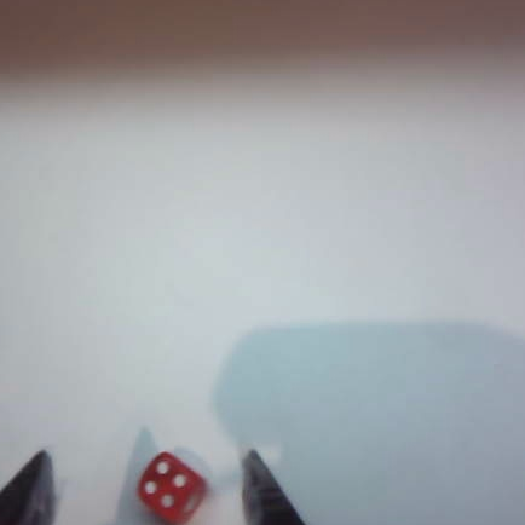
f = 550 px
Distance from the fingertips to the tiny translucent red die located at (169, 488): 4 cm.
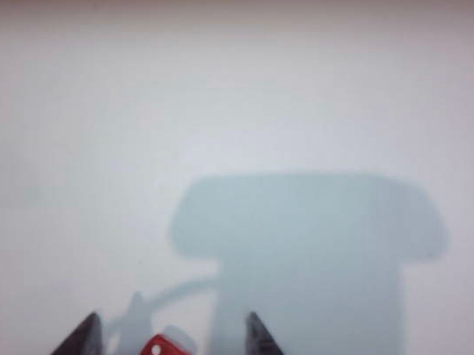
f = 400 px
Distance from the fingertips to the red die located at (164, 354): 2 cm.
